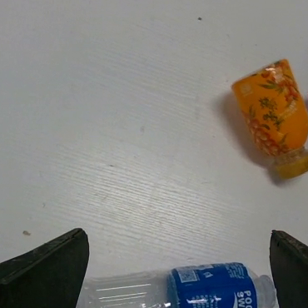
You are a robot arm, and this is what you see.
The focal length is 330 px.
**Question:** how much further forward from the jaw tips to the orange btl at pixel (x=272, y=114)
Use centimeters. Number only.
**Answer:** 18.7

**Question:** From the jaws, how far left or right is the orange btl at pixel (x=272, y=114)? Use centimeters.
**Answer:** right by 8.6

